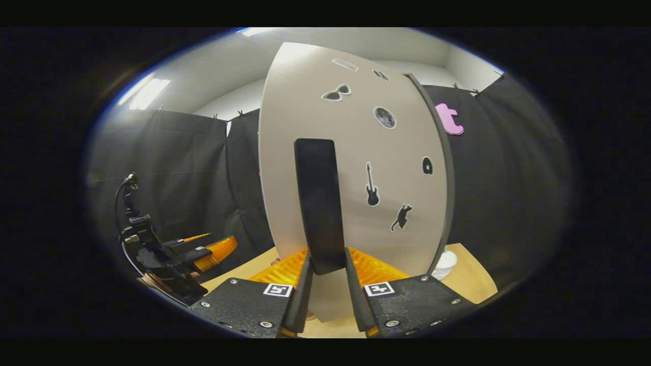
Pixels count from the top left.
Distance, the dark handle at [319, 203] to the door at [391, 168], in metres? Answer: 0.106 m
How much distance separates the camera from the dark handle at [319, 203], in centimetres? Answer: 11.7 cm
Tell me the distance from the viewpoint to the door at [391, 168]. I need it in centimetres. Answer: 17.4 cm
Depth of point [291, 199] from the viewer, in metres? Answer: 0.132 m
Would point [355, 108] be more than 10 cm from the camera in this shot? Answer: yep
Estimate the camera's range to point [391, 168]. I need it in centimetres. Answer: 17.4 cm
